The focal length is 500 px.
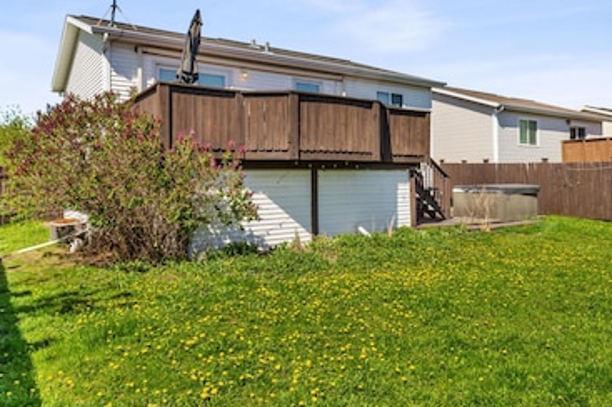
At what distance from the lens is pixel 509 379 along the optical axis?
4001 mm

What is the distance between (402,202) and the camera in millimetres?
13362

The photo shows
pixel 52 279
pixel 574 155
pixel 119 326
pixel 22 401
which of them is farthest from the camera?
pixel 574 155

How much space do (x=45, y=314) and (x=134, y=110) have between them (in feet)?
15.4

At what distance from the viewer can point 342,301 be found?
6.56 m

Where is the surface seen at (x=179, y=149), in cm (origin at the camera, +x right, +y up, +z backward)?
(-214, 97, -903)

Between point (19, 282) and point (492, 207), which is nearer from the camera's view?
point (19, 282)

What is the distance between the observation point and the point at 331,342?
16.6ft

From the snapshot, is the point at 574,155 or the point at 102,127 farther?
the point at 574,155

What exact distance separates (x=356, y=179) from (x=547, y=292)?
649 centimetres

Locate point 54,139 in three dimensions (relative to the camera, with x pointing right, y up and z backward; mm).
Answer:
(-4292, 1162, -9344)

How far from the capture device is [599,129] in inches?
1034

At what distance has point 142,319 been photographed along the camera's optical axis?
6.05 m

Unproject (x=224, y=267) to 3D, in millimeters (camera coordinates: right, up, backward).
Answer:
(-1314, -1033, -8865)

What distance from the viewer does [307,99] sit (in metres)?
10.3

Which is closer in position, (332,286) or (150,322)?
(150,322)

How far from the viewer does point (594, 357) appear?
14.3 feet

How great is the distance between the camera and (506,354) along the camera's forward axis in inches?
178

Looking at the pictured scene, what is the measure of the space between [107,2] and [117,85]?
2601mm

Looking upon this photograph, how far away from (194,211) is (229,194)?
0.66 m

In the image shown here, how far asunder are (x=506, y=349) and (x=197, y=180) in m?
6.11

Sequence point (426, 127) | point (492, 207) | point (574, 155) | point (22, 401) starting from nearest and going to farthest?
point (22, 401) < point (426, 127) < point (492, 207) < point (574, 155)

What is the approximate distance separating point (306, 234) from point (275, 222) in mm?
785
